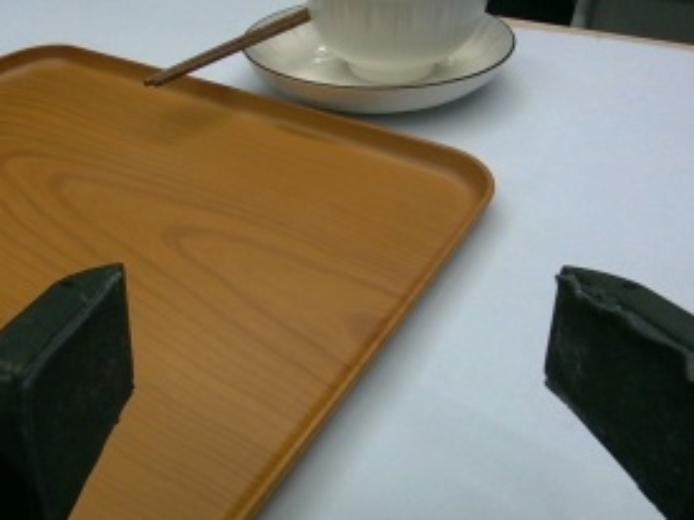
From the viewpoint of this photo, the white bowl at column 397, row 3 is 12.0 in away.
From the viewpoint of this photo, the empty wooden tray at column 71, row 233 is 9.7 in away.
From the viewpoint of this photo, pixel column 369, row 448 is 6.8 in away.
From the viewpoint of this photo, pixel column 617, row 8 is 46.3 in away.
From the viewpoint of this photo, pixel column 425, row 210 is 10.5 in away.
From the viewpoint of this photo, pixel column 97, row 127 is 12.9 in away.
The camera's distance to pixel column 205, row 392 comes out to 7.2 in.
Of pixel column 172, row 200 and pixel column 215, row 112, the one with the larger depth is pixel column 215, row 112.
